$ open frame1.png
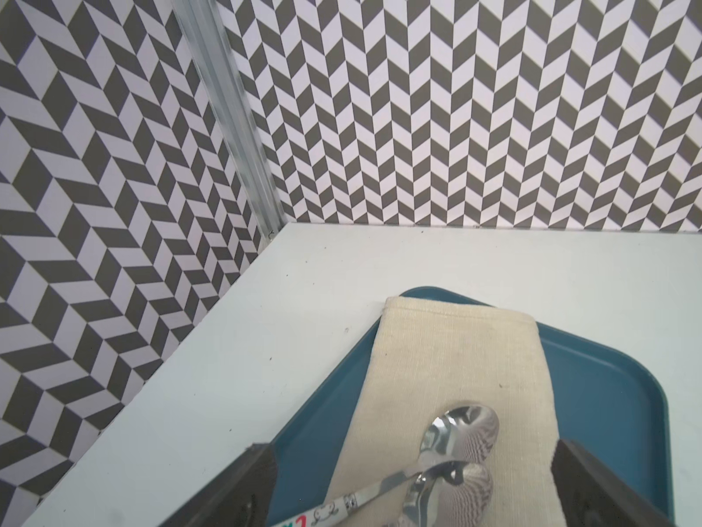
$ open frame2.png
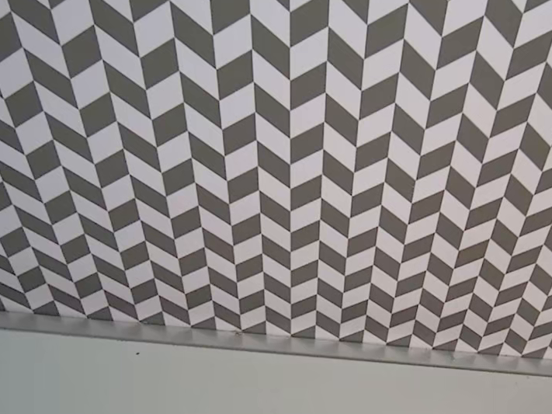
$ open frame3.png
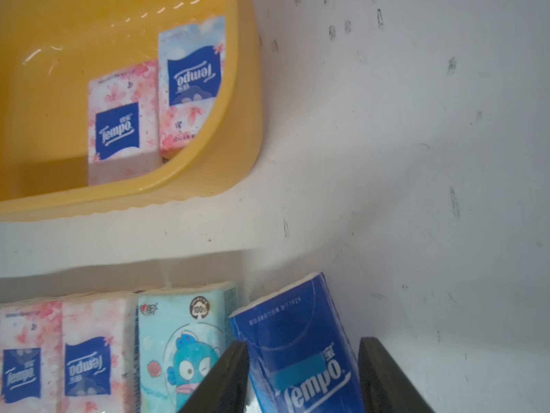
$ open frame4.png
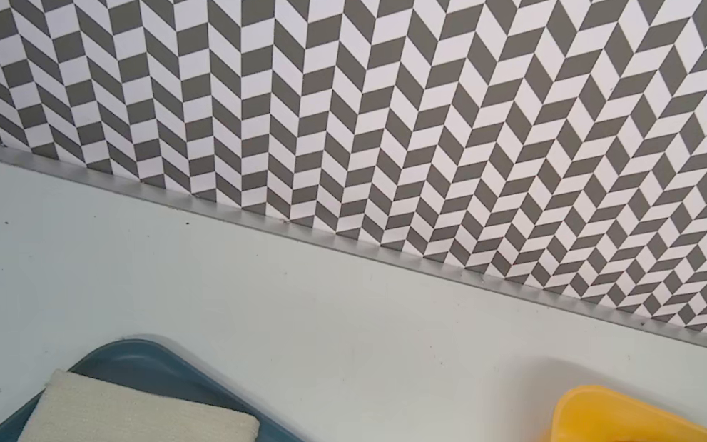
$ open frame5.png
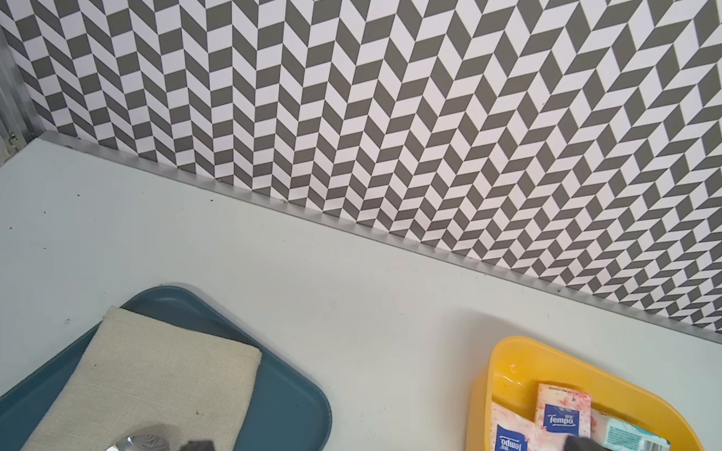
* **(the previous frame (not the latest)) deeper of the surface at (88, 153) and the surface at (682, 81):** The surface at (88, 153).
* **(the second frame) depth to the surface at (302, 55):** 37.7 cm.
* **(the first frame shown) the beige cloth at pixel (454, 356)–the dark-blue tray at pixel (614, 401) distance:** 11.8 cm.
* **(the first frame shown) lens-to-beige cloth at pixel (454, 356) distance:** 22.4 cm.
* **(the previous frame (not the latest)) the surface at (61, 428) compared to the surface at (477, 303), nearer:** The surface at (61, 428).
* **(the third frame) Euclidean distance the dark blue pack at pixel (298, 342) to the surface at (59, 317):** 14.6 cm.
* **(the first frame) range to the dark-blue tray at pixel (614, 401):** 18.8 cm.
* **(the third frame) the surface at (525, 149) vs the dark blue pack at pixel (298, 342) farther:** The surface at (525, 149).
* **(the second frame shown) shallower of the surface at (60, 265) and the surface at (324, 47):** The surface at (324, 47).
